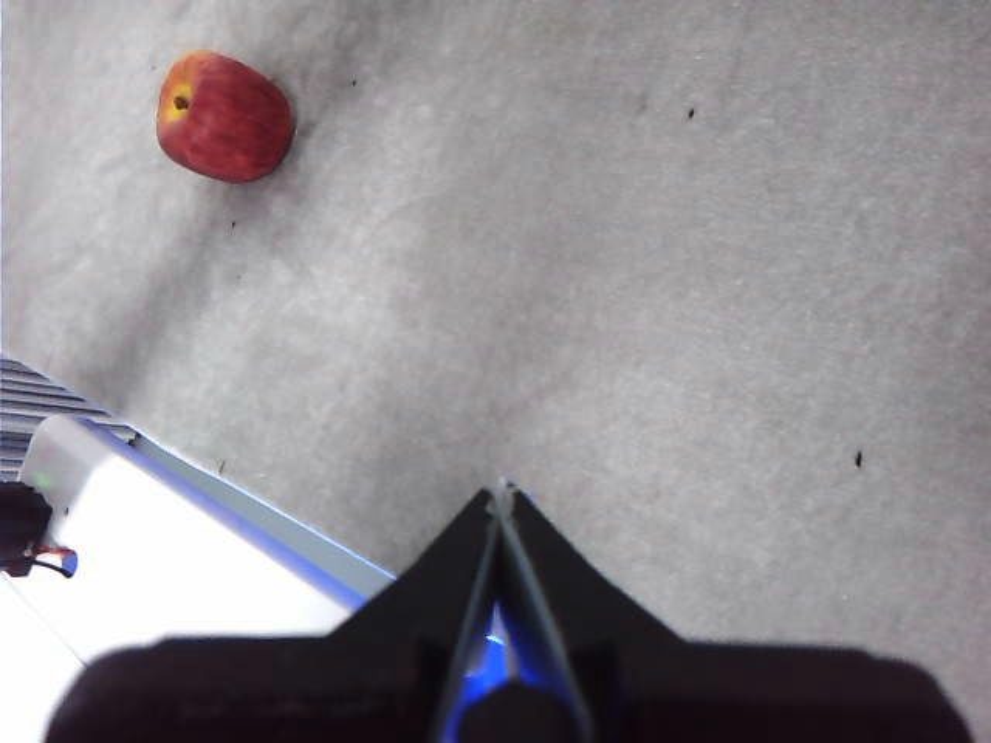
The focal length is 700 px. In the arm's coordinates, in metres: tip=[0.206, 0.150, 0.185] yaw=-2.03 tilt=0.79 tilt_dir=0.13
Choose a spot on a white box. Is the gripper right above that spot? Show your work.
White box: pixel (171, 542)
Spot straight below the gripper: (717, 534)
Gap right in the image ~ -0.342 m
Gap up in the image ~ -0.002 m
Image right, in the arm's axes = (cos(yaw), sin(yaw)) = (cos(-2.03), sin(-2.03)) = (-0.443, -0.896)
Image up, in the arm's axes = (-sin(yaw), cos(yaw)) = (0.896, -0.443)
Move = gap right * image right + gap up * image up = -0.342 * (-0.443, -0.896) + (-0.002) * (0.896, -0.443) = (0.150, 0.307) m
Goal = tip + move = (0.206, 0.150) + (0.150, 0.307) = (0.356, 0.457) m
Length of the move = sqrt(0.150**2 + 0.307**2) = 0.342 m
Lined up (within 0.02 m)? 0.342 >= 0.02, so no
